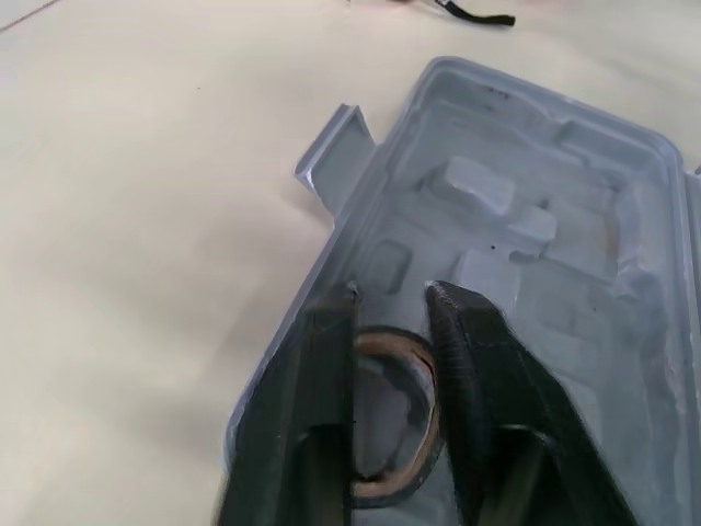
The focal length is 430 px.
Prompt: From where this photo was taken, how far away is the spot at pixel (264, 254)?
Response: Approximately 0.148 metres.

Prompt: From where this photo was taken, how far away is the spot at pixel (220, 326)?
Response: Approximately 0.131 metres.

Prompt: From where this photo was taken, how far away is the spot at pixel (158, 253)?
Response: Approximately 0.142 metres.

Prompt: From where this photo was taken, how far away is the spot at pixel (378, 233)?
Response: Approximately 0.151 metres.

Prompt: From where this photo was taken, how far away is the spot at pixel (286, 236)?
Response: Approximately 0.153 metres.

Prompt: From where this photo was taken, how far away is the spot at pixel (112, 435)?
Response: Approximately 0.110 metres.

